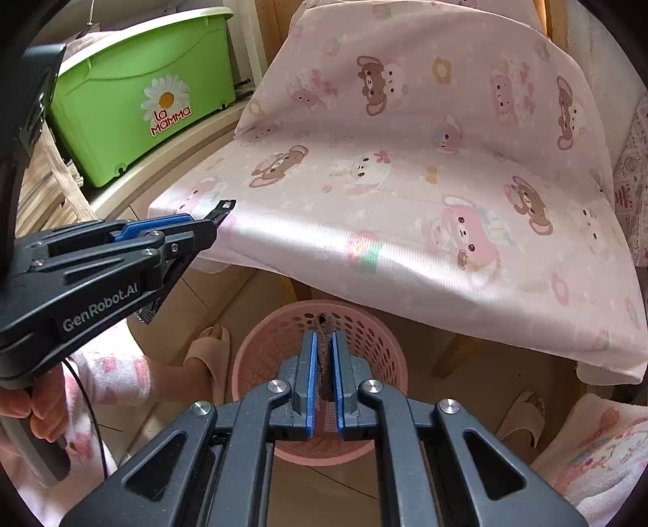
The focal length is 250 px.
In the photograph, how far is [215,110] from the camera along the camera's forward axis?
449mm

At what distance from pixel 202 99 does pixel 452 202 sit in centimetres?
53.4

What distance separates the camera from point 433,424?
60mm

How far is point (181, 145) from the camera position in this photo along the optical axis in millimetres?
364

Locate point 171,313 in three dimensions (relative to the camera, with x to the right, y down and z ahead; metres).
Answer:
(-0.342, 0.091, 0.480)

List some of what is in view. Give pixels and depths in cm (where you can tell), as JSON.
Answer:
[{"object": "pink basket", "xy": [377, 337], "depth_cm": 36.0}, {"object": "brown scrap", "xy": [323, 353]}]

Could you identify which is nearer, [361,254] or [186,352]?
[361,254]

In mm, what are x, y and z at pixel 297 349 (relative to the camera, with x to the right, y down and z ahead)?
(-51, 143, 451)

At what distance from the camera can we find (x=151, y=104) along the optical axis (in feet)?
0.974

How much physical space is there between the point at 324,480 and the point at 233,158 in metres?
0.589

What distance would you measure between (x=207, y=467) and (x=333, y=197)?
19.4 cm

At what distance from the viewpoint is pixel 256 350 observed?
1.214 ft

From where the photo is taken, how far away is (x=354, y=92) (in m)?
0.274

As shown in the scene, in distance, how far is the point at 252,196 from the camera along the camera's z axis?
21.6cm

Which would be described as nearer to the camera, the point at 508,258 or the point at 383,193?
the point at 508,258

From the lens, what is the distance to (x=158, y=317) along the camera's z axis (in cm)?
44.5

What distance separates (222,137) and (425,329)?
25.06 inches

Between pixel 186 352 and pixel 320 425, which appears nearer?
pixel 320 425
